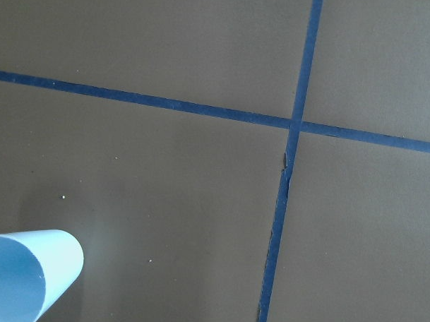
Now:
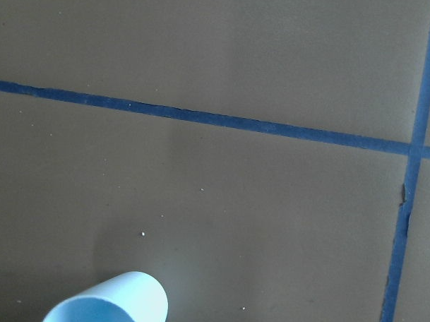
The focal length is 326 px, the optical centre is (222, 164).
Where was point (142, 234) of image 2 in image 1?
[63, 197]
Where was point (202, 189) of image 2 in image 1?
[116, 157]
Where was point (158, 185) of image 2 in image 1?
[78, 154]
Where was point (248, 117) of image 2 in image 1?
[157, 95]
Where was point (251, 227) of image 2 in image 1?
[158, 190]
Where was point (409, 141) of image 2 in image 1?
[290, 117]
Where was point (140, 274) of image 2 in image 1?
[59, 231]
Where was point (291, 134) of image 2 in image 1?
[193, 110]
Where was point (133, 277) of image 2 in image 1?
[51, 232]
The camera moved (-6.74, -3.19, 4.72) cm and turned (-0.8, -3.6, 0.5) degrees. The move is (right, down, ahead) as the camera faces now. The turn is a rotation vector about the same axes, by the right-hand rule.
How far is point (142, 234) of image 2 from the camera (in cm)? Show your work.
Match in image 1: (63, 197)
Lens distortion: small
With the camera's turn undone = (63, 197) rotated by (0.8, 3.6, -0.5) degrees = (88, 193)
Disparity in x = 88 − 142 = -54 px
Pixels from centre = 88 − 222 = -134 px
Depth = (focal length × move right − pixels from centre × move ahead) ÷ disparity = (326 × (-6.74) − (-134) × 4.72) ÷ (-54) = (-2197.24 − (-632.48)) ÷ (-54) = -1564.76 ÷ (-54) = 29.0 cm
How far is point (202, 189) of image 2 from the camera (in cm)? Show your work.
Match in image 1: (116, 157)
Lens distortion: small
With the camera's turn undone = (116, 157) rotated by (0.8, 3.6, -0.5) degrees = (138, 153)
Disparity in x = 138 − 202 = -64 px
Pixels from centre = 138 − 222 = -84 px
Depth = (focal length × move right − pixels from centre × move ahead) ÷ disparity = (326 × (-6.74) − (-84) × 4.72) ÷ (-64) = (-2197.24 − (-396.48)) ÷ (-64) = -1800.76 ÷ (-64) = 28.1 cm
